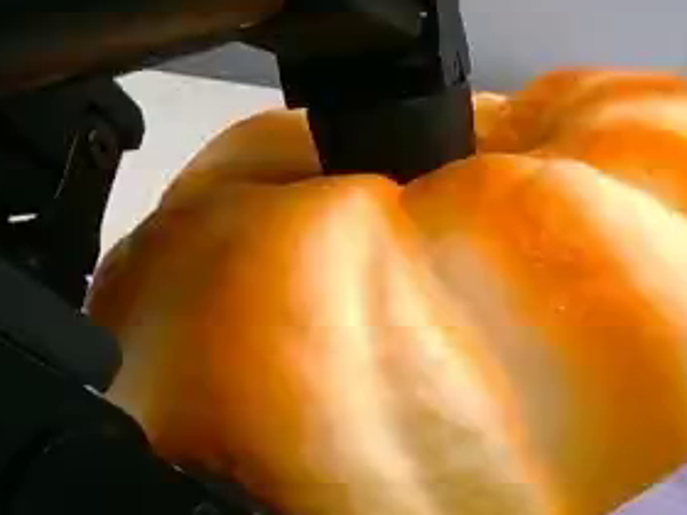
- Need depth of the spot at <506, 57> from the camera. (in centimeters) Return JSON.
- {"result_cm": 49.7}
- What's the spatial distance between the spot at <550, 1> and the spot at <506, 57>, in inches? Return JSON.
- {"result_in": 1.5}
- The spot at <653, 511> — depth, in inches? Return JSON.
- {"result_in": 12.0}
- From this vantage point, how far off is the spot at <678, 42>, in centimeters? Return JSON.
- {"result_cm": 49.7}
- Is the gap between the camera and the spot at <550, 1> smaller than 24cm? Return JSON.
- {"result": false}
